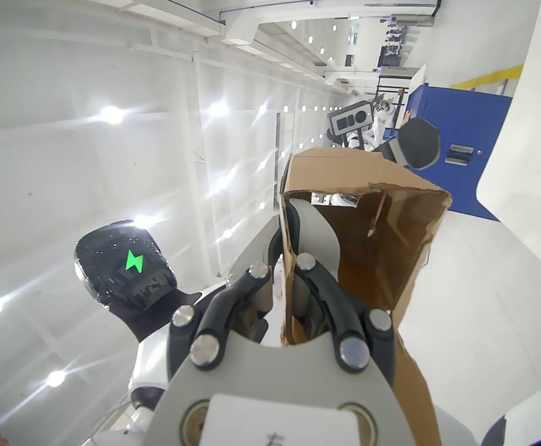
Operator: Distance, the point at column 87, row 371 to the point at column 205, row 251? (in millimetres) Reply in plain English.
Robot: From the point at column 87, row 371 to the point at column 205, row 251 it is 2763 mm.
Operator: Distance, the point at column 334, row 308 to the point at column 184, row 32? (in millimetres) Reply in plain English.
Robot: From the point at column 334, row 308 to the point at column 184, row 32 it is 4720 mm.
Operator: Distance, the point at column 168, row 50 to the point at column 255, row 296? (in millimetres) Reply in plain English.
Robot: From the point at column 168, row 50 to the point at column 255, row 296 it is 4397 mm.
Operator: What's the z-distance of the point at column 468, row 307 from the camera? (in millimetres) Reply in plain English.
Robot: The point at column 468, row 307 has a depth from the camera of 1497 mm.
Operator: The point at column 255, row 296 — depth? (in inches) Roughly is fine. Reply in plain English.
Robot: The depth of the point at column 255, row 296 is 3 in.
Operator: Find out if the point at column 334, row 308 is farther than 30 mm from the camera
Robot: Yes
